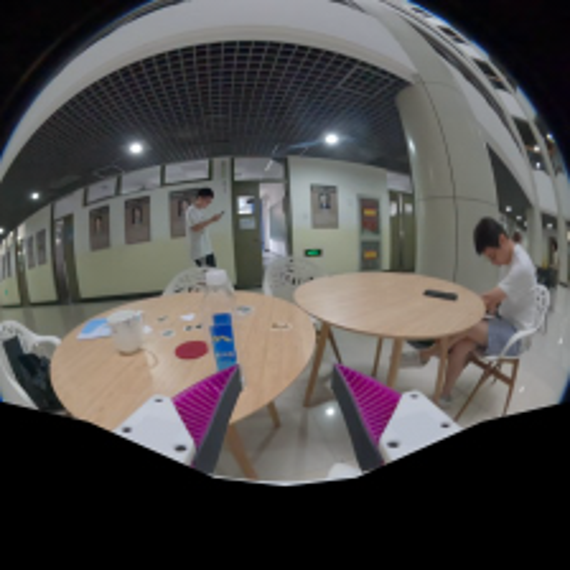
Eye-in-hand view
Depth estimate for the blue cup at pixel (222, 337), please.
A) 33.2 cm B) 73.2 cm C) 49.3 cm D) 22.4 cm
A
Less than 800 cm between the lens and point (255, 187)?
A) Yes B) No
A
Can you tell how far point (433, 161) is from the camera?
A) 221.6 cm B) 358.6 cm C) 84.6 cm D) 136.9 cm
D
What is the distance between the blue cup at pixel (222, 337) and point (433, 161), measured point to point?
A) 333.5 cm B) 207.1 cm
B
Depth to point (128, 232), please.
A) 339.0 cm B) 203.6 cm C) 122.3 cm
A
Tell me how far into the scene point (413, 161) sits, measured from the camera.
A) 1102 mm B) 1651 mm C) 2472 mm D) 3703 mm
B
